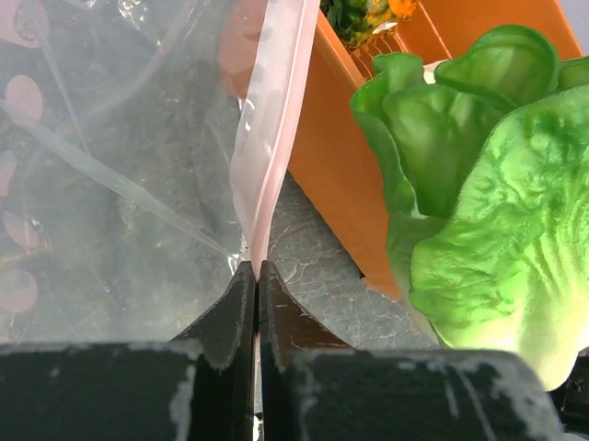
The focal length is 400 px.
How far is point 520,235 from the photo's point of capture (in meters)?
0.14

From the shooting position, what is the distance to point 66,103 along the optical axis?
30.2 centimetres

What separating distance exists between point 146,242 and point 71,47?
0.17 m

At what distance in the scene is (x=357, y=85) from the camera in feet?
0.78

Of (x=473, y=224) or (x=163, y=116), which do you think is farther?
(x=163, y=116)

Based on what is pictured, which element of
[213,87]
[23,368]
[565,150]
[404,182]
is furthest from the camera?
[213,87]

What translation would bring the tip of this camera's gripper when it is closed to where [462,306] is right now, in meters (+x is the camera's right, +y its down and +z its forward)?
(0.076, 0.013, 0.004)

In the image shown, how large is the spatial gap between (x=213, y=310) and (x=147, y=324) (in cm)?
25.1

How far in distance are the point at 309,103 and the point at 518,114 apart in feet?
0.62

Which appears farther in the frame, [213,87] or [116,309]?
[213,87]

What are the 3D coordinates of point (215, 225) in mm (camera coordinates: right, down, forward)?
(-72, 5, 359)

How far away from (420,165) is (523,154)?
3.2 centimetres

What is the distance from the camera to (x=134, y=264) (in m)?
0.32

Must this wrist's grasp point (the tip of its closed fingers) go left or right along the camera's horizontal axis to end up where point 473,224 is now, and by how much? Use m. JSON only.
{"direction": "right", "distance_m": 0.069}

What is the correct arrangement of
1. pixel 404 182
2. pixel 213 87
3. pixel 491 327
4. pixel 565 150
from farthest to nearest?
pixel 213 87 → pixel 491 327 → pixel 404 182 → pixel 565 150

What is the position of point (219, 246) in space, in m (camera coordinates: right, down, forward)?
(-0.069, 0.024, 0.359)

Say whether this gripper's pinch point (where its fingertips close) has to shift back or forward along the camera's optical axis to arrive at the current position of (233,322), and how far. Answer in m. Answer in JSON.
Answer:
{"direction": "back", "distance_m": 0.058}

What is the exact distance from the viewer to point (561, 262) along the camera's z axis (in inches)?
6.18

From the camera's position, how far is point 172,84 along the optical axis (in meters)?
0.35

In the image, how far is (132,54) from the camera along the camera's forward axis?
0.33 metres

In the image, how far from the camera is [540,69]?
0.14m

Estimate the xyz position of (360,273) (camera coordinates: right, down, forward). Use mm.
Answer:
(71, 58, 443)

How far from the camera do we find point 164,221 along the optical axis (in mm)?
334

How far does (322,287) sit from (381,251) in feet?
0.26

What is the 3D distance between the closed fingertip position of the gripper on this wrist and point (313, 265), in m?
0.27

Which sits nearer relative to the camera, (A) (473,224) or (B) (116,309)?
(A) (473,224)

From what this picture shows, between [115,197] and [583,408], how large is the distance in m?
0.52
